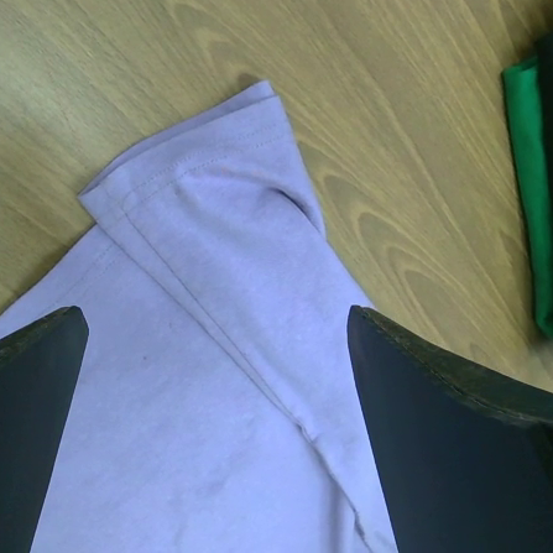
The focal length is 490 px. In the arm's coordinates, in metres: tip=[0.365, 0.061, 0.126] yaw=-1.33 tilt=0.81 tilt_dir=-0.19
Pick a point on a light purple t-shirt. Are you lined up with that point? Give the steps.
Light purple t-shirt: pixel (215, 436)
Spot straight below the gripper: (137, 261)
Offset right in the image: about 0.046 m
Offset up in the image: about -0.111 m
Image right, in the arm's axes = (cos(yaw), sin(yaw)) = (cos(-1.33), sin(-1.33)) = (0.238, -0.971)
Image up, in the arm's axes = (-sin(yaw), cos(yaw)) = (0.971, 0.238)
Move = offset right * image right + offset up * image up = 0.046 * (0.238, -0.971) + (-0.111) * (0.971, 0.238) = (-0.097, -0.071) m
New position = tip + move = (0.365, 0.061) + (-0.097, -0.071) = (0.268, -0.010) m
Length of the move = sqrt((-0.097)^2 + (-0.071)^2) = 0.120 m
Lined up (within 0.02 m)? 0.120 >= 0.02, so no
